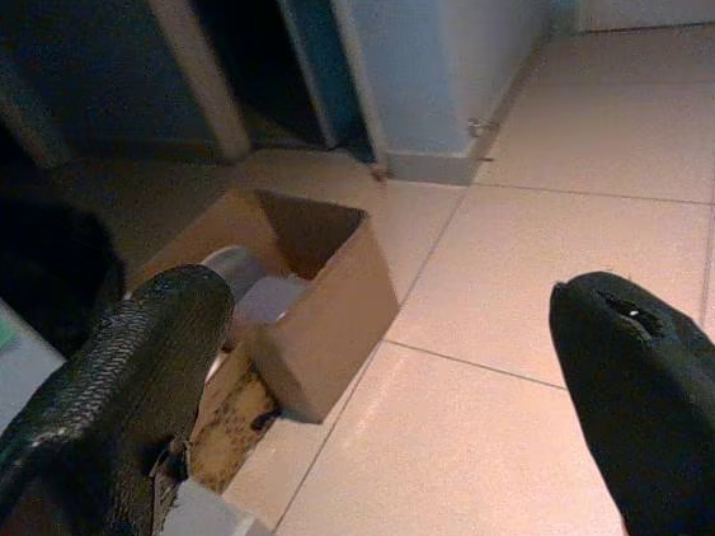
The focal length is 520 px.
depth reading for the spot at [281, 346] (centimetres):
80.4
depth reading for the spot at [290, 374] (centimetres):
85.1
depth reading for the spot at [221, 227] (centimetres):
103.9
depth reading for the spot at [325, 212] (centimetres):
96.4
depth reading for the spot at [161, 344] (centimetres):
7.2
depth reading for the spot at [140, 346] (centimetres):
6.8
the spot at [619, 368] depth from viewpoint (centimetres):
7.9
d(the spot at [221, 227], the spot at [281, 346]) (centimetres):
34.6
